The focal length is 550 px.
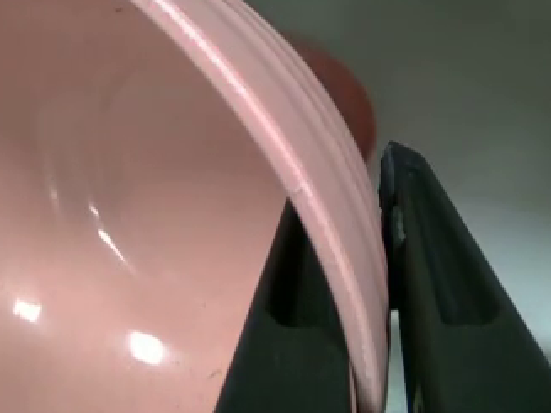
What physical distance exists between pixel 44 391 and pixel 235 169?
8.2cm

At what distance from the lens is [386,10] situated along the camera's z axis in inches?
15.75

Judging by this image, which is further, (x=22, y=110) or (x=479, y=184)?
(x=479, y=184)

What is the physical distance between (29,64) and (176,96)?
3.9 cm

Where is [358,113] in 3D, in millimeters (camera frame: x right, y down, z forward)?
(49, -54, 317)

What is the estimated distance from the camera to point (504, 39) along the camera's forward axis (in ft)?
1.231

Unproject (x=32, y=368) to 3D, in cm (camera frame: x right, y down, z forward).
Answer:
(-6.8, 4.6, 16.3)

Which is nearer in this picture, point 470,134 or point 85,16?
point 85,16

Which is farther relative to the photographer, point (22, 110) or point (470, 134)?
point (470, 134)

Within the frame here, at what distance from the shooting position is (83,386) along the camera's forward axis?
0.164 m

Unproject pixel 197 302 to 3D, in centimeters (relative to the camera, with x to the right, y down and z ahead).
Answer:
(-2.3, 2.8, 16.6)

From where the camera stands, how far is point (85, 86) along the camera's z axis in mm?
153

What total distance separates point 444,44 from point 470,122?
0.239ft

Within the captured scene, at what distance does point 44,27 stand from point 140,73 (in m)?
0.025

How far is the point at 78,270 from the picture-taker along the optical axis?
172 mm

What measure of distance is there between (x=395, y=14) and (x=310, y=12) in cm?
6.4

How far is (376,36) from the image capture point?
387 millimetres

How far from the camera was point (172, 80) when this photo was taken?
0.147m

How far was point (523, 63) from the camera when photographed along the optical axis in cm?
36.2

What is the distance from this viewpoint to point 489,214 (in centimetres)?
30.5

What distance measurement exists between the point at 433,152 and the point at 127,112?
221 mm
